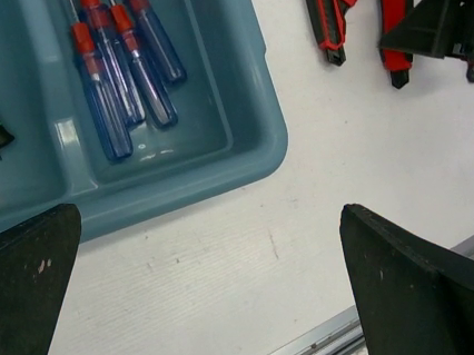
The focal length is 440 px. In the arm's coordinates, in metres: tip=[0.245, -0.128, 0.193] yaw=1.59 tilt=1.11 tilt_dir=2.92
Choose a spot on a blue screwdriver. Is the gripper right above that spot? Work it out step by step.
Blue screwdriver: pixel (169, 63)
Where the gripper would land: (132, 224)
Gap right in the picture ~ 0.037 m
Gap up in the picture ~ 0.124 m
Picture right, in the arm's axes = (cos(yaw), sin(yaw)) = (cos(1.59), sin(1.59)) = (-0.019, 1.000)
Picture up, in the arm's axes = (-sin(yaw), cos(yaw)) = (-1.000, -0.019)
Move = gap right * picture right + gap up * picture up = 0.037 * (-0.019, 1.000) + 0.124 * (-1.000, -0.019) = (-0.125, 0.035) m
New position = tip + move = (0.245, -0.128) + (-0.125, 0.035) = (0.120, -0.093) m
Length of the move = sqrt((-0.125)**2 + 0.035**2) = 0.130 m
Lined up (within 0.02 m)? 0.130 >= 0.02, so no
